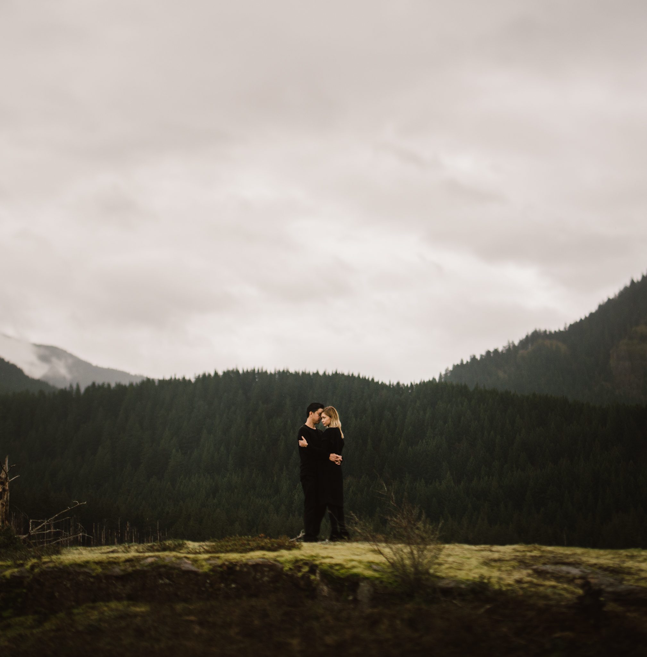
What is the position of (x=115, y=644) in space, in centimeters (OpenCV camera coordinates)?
(-224, 341, 564)

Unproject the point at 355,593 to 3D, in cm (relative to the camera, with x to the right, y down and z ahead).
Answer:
(41, 339, 670)

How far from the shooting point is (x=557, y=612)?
5605 mm

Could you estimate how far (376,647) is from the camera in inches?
200

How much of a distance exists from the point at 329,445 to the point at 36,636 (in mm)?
5676

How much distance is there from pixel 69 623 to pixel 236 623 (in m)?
2.31

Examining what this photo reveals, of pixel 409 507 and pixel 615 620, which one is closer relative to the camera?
pixel 615 620

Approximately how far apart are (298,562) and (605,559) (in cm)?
429

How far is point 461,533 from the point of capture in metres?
13.6

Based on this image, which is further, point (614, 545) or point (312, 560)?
point (614, 545)

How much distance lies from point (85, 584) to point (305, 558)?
3.16 metres

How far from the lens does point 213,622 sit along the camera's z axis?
6.02 m

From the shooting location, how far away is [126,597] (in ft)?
23.7

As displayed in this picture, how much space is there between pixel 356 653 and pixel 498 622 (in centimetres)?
163

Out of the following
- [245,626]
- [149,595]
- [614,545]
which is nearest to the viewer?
[245,626]

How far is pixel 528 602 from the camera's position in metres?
5.86

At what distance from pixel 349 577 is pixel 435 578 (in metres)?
1.10

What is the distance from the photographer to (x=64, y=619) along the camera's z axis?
22.3 ft

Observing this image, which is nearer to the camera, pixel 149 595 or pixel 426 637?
pixel 426 637

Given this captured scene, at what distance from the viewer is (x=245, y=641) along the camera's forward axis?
18.0ft

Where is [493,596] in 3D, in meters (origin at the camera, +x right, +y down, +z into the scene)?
(2.01, 3.17, 6.18)

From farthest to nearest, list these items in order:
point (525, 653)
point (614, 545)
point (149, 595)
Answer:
point (614, 545)
point (149, 595)
point (525, 653)

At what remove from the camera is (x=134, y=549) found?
32.4 ft
